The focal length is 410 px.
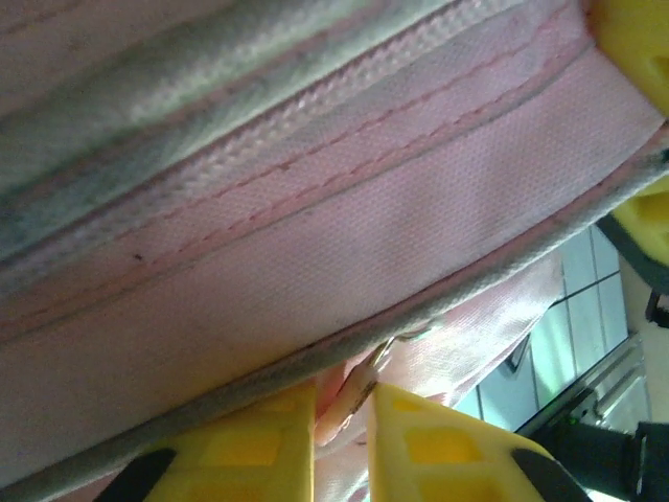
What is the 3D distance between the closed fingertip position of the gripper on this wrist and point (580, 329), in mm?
516

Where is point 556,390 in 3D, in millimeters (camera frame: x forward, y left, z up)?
(453, -248, -152)

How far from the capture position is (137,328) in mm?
64

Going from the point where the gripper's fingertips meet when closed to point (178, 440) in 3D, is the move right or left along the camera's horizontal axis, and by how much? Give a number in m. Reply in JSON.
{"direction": "left", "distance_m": 0.026}

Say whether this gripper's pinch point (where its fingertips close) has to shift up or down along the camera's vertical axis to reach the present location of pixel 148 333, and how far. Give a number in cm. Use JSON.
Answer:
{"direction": "up", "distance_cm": 2.2}

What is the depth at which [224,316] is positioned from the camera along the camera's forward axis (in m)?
0.065

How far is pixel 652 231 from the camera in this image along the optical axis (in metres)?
0.087

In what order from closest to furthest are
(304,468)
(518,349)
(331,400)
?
(304,468) → (331,400) → (518,349)

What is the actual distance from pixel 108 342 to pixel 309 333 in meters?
0.032

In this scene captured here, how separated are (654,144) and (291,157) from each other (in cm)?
6.1

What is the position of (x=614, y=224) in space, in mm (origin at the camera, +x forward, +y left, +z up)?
(94, -64, 7)

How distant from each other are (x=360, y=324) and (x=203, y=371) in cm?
2.7

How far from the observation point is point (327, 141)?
0.062 m

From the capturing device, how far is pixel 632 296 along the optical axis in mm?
630

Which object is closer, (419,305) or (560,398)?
(419,305)

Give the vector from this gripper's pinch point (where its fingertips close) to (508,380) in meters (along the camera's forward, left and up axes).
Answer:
(0.297, -0.166, -0.086)

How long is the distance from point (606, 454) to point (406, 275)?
445 mm

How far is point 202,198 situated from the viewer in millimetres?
60

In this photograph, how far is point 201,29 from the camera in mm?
51

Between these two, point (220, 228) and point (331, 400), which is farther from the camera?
point (331, 400)

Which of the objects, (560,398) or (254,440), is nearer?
(254,440)

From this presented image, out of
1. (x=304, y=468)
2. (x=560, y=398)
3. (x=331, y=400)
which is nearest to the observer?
(x=304, y=468)

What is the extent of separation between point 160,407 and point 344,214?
1.75 inches

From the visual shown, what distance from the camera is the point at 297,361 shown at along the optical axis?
0.230ft

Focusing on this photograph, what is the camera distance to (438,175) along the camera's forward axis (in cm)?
6.5

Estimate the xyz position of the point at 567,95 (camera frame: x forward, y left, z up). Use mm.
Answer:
(67, -38, 26)

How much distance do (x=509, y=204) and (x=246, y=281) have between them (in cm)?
4.5
